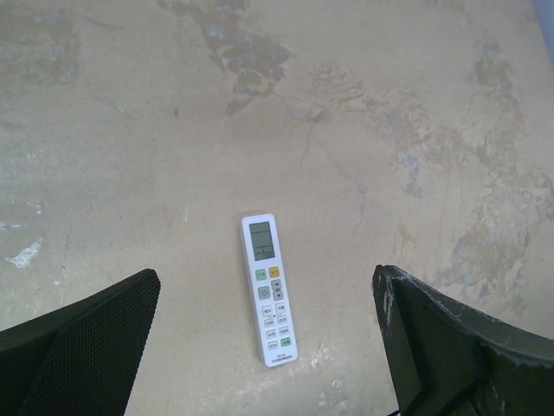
(1) Please report the distance between the lens and the point at [394, 169]. Tell me briefly.
Solution: Measured from the camera, the point at [394, 169] is 46.9 centimetres away.
(2) Please report the distance between the lens and the point at [513, 208]. Tell me briefly.
Solution: Measured from the camera, the point at [513, 208] is 52.6 centimetres away.
(3) Please report the distance between the lens and the point at [324, 294]. Tell me briefly.
Solution: Measured from the camera, the point at [324, 294] is 40.9 centimetres away.
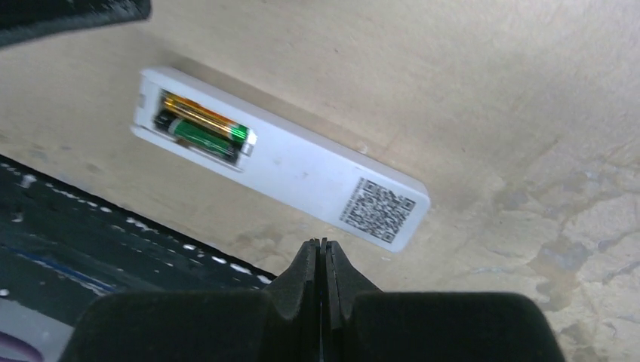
(4) Please report the distance between the lens and the point at [453, 220]. Tell me briefly.
Solution: Measured from the camera, the point at [453, 220] is 17.5 centimetres away.
(5) Please report the distance between the lens and the point at [34, 182]. Tell me briefly.
Solution: Measured from the camera, the point at [34, 182] is 20.6 centimetres away.
(6) Please report the distance between the lens and the point at [395, 50]. Tell me briefly.
Solution: Measured from the camera, the point at [395, 50] is 15.0 centimetres away.
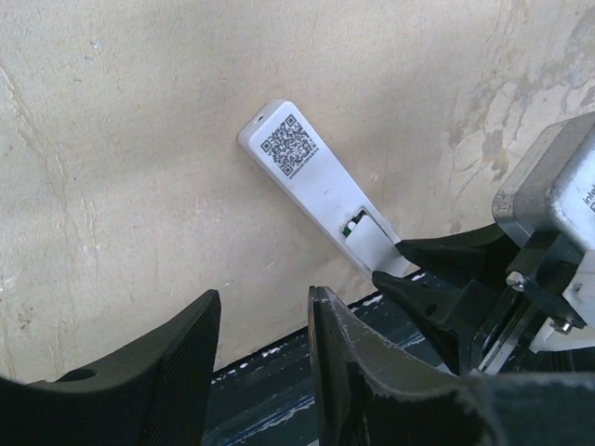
(7) Please report the distance between the lens and the point at [86, 60]. Tell me briefly.
Solution: Measured from the camera, the point at [86, 60] is 18.7 centimetres away.
(8) Please report the distance between the lens and the point at [481, 37]. Tell me briefly.
Solution: Measured from the camera, the point at [481, 37] is 29.3 centimetres away.
(9) Please report the distance between the lens and the point at [140, 98]. Tell me briefly.
Solution: Measured from the camera, the point at [140, 98] is 20.3 centimetres away.
